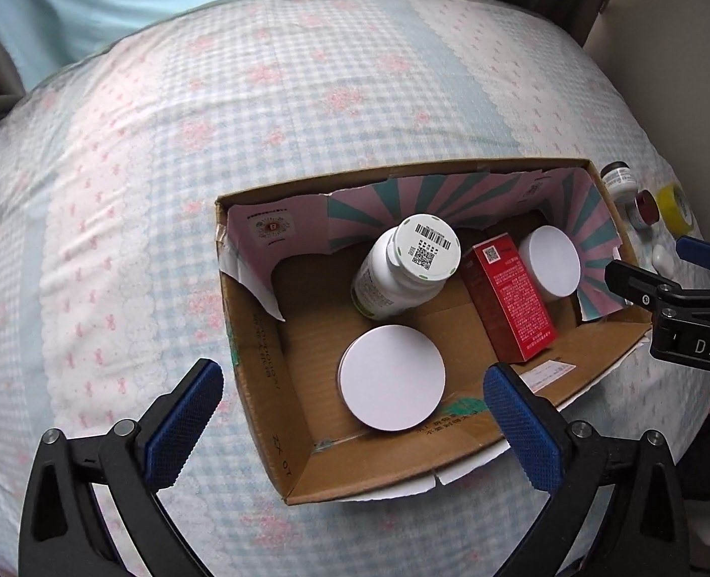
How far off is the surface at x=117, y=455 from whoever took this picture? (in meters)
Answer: Somewhere near 0.053 m.
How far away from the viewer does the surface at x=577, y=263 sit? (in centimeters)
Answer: I'd say 24.2 cm.
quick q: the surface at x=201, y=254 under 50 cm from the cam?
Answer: Yes
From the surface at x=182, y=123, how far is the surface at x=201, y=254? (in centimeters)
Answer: ~17.4 cm
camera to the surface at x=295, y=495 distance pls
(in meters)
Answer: Close to 0.129 m.
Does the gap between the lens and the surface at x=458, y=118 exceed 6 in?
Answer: Yes
